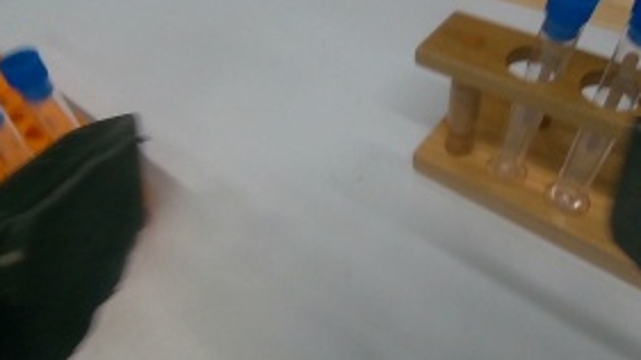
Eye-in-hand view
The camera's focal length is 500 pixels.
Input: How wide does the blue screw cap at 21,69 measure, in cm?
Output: 1.5 cm
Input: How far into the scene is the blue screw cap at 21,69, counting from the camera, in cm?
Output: 19.5 cm
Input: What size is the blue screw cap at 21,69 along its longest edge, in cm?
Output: 2.1 cm
